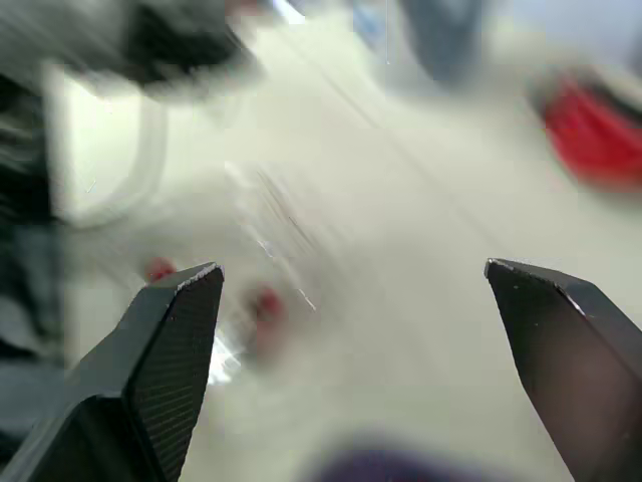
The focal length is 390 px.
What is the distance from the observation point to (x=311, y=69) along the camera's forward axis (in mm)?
613

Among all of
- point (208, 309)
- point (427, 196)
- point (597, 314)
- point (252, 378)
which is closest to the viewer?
point (597, 314)

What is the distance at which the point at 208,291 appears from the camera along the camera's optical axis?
9.0 centimetres

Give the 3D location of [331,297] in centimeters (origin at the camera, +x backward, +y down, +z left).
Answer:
(-34.5, 4.7, -0.9)

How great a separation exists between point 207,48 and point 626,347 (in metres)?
0.252

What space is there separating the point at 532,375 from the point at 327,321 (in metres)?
0.255

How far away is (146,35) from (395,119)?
349mm

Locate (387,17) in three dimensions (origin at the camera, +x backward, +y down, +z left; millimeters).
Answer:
(-503, -291, -86)

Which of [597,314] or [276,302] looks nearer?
[597,314]

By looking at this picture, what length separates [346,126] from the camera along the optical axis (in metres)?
0.515

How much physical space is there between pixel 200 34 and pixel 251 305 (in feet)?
0.695

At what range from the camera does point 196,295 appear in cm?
8.2

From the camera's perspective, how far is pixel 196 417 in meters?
0.080

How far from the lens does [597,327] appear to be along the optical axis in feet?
0.208

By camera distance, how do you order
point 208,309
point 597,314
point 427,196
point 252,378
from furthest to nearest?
point 427,196
point 252,378
point 208,309
point 597,314

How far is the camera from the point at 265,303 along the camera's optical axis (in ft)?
1.138

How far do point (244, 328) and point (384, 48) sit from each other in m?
0.419

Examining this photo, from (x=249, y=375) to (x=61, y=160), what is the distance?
0.403 metres

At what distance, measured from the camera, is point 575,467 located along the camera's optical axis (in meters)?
0.069

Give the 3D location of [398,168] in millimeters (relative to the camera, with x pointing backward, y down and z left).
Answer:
(-455, -87, -90)

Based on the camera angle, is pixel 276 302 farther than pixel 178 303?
Yes

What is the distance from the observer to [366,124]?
0.517 m

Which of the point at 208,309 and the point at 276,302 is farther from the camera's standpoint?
the point at 276,302
